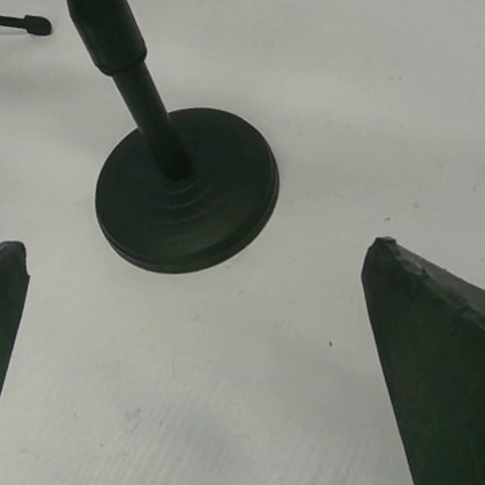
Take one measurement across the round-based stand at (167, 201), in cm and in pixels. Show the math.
Real size ≈ 10.7 cm
Opposite edges: (105, 232), (271, 151)
Size in the image = √((271 - 105)² + (232 - 151)²) = 185 px
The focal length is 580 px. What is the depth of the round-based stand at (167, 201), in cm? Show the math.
Depth = focal length · real size / size in the image = 580 · 10.7 / 185 = 33.5 cm
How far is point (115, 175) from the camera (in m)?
0.352
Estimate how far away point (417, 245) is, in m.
0.291
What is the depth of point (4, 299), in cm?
13.1
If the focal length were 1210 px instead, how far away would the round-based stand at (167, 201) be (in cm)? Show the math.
Depth = focal length · real size / size in the image = 1210 · 10.7 / 185 = 70.0 cm
